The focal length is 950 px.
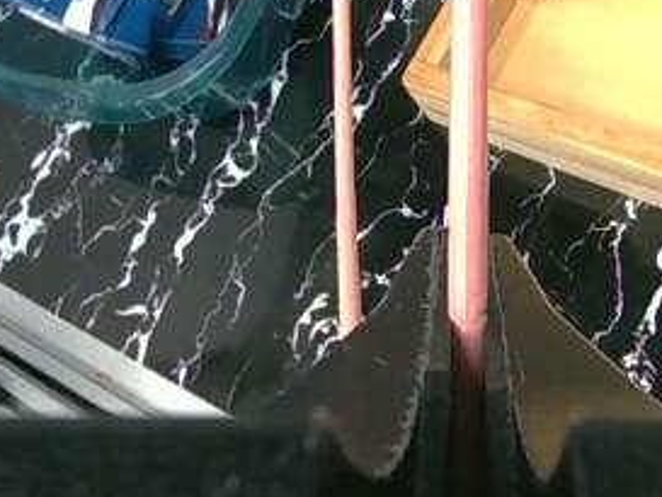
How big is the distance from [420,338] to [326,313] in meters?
0.466

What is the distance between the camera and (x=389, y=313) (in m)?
0.108

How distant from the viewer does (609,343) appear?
1.607ft

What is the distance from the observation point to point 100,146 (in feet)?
2.235

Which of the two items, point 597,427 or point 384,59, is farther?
point 384,59

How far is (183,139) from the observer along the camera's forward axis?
0.653 meters

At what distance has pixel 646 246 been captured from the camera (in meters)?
0.497

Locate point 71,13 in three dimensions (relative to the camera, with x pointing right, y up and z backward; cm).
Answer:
(-16.0, 14.7, -60.7)

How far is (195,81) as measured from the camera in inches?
22.06

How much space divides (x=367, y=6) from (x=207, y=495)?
618mm

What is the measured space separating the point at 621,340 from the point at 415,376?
1.392 feet

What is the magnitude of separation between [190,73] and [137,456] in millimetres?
540

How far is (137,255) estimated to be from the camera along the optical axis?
0.637 m

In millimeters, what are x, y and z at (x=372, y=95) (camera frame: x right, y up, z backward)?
(26, 97, -602)

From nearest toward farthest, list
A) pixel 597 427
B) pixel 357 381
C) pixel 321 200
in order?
1. pixel 597 427
2. pixel 357 381
3. pixel 321 200

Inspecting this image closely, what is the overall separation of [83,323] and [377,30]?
263 mm

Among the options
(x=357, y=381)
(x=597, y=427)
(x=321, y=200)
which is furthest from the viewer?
(x=321, y=200)

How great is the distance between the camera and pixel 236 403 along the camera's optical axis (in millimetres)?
572

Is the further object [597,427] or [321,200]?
[321,200]

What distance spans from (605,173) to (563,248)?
1.93 inches

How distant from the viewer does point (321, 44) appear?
0.633 meters

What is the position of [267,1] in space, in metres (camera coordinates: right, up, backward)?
(-0.039, 0.155, -0.595)
